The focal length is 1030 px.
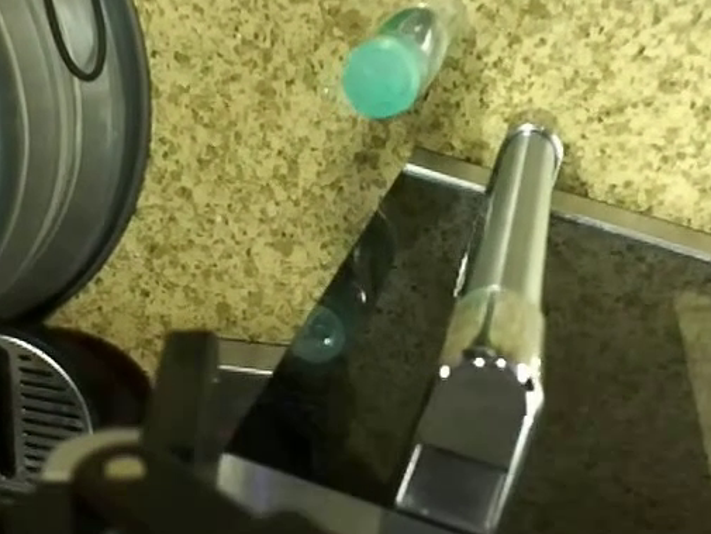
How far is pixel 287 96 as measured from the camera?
1.439 ft

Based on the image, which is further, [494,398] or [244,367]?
[244,367]

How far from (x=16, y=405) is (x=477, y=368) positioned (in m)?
0.31

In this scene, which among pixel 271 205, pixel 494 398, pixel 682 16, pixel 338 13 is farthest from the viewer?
pixel 271 205

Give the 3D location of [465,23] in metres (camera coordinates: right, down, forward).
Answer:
(0.043, -0.097, 0.414)

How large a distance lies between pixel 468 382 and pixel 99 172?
28.5 cm

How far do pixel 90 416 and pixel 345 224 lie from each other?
0.14 meters

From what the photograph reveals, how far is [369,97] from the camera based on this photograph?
31.5cm

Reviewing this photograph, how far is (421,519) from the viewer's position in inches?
7.68

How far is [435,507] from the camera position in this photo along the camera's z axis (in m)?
0.20

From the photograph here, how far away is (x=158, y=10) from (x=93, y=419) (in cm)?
17.9

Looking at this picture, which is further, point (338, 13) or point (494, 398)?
point (338, 13)

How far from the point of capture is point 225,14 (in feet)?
1.42

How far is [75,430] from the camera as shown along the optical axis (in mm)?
450

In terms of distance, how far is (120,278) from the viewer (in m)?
0.48

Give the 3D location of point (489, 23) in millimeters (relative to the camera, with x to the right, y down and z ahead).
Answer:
(53, -97, 412)

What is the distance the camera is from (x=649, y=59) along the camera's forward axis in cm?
40.5
